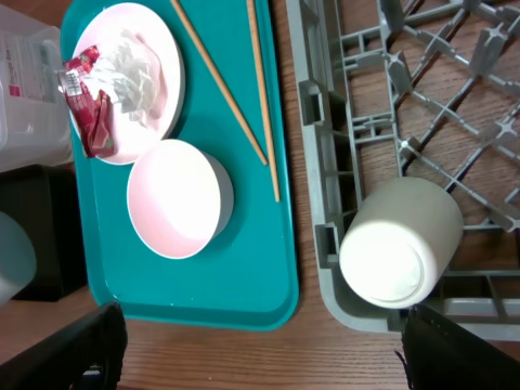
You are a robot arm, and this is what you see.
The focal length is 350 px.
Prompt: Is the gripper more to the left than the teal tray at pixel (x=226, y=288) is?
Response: nope

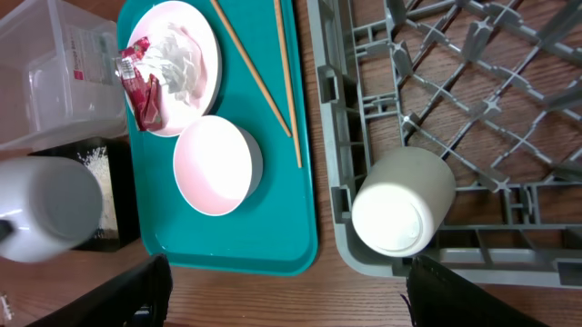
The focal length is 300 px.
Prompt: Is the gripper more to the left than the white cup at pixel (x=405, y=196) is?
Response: yep

